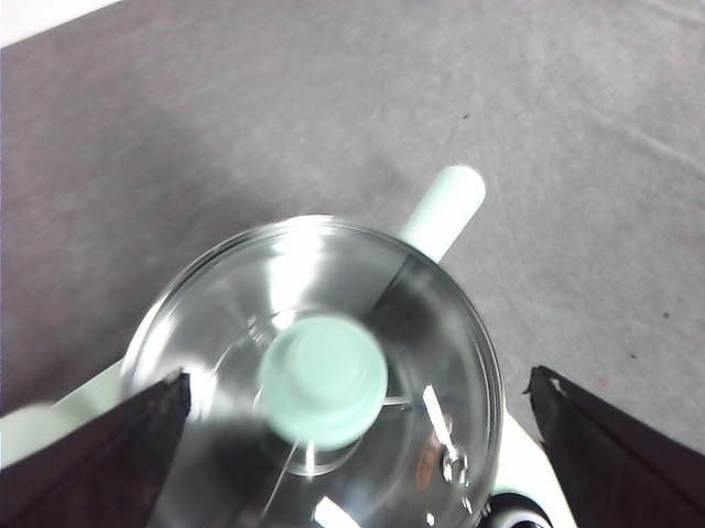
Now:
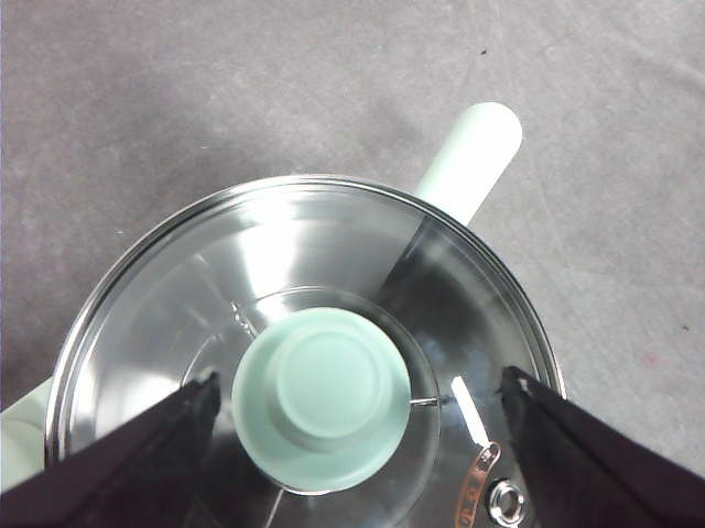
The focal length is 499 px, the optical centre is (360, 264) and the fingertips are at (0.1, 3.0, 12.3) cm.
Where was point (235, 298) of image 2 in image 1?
[255, 313]
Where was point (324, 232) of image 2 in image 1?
[327, 264]
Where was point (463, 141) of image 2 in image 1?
[438, 196]
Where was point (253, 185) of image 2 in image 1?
[272, 225]
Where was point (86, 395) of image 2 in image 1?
[144, 379]
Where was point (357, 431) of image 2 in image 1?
[349, 400]
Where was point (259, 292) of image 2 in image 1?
[274, 308]
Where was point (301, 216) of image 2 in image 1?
[309, 251]
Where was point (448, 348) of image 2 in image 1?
[423, 358]
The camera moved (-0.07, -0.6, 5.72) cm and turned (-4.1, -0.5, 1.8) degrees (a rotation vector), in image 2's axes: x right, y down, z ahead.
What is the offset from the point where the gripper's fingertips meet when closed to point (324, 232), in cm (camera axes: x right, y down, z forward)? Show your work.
Same point in image 1: (327, 264)
Lens distortion: small
Without the rotation = (327, 264) rotated by (4.1, 0.5, -1.8) degrees = (331, 229)
Shift in x = 331 - 324 = 7 px, too small to triangulate
Depth by eye: about 17.8 cm
Right of the camera = (x - centre x) * depth / focal length = (324 - 360) * 17.8 / 499 = -1.3 cm
Down from the camera = (y - centre y) * depth / focal length = (232 - 264) * 17.8 / 499 = -1.1 cm
From the fingertips = (right, down, depth) - fingertips = (-1.3, -1.1, 17.8) - (0.1, 3.0, 12.3) = (-1.4, -4.1, 5.5) cm
Between the fingers? no
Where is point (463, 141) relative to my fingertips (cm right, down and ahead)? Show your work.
Same point in image 1: (438, 196)
Lens distortion: small
Without the rotation = (438, 196) rotated by (4.1, 0.5, -1.8) degrees = (441, 157)
Shift in x = 441 - 463 = -22 px
Pixels from centre = 441 - 360 = 81 px
Depth = (focal length * move right - pixels from centre * move ahead) / shift = (499 * (-0.07) - 81 * 5.72) / (-22) = (-34.93 - 463.32) / (-22) = -498.25 / (-22) = 22.6 cm
Right of the camera = (x - centre x) * depth / focal length = (463 - 360) * 22.6 / 499 = 4.7 cm
Down from the camera = (y - centre y) * depth / focal length = (141 - 264) * 22.6 / 499 = -5.6 cm
From the fingertips = (right, down, depth) - fingertips = (4.7, -5.6, 22.6) - (0.1, 3.0, 12.3) = (4.6, -8.6, 10.3) cm
Between the fingers? no
